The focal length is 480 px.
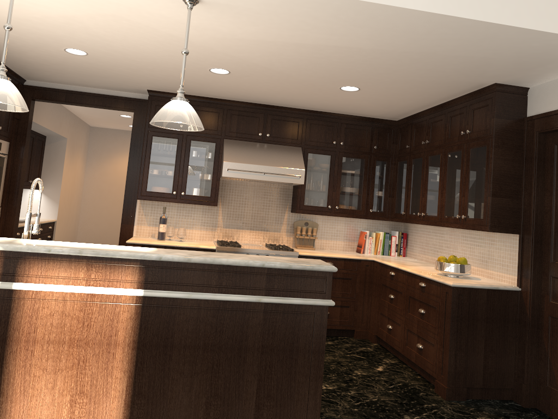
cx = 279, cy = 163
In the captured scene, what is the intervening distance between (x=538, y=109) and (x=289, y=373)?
2976 millimetres

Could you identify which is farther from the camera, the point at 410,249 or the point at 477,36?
the point at 410,249

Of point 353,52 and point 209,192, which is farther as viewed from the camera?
point 209,192

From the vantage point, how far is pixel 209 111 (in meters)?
5.62

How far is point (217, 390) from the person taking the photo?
2.51m

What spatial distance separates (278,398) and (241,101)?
371 centimetres

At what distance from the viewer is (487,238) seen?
448cm

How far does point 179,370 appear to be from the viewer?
2.49 meters

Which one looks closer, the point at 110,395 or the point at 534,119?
the point at 110,395

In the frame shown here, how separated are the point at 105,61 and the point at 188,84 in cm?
91

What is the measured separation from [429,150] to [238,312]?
329cm

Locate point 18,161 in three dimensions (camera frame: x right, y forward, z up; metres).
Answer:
(-2.96, 5.48, 0.03)

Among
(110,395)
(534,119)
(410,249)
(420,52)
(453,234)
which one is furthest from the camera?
(410,249)

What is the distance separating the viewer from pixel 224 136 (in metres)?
5.62

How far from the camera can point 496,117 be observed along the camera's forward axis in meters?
4.06

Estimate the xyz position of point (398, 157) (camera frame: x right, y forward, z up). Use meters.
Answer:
(1.47, 5.89, 0.07)

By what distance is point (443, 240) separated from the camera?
17.2 feet

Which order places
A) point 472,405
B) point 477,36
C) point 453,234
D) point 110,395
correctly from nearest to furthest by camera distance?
point 110,395
point 477,36
point 472,405
point 453,234

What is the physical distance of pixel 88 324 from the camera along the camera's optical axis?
2.42 metres

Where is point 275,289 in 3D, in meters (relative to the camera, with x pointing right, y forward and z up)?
(-0.02, 2.60, -0.68)

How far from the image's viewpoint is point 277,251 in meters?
5.26

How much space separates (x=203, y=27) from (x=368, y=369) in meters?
3.28

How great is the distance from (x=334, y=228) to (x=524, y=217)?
2506mm
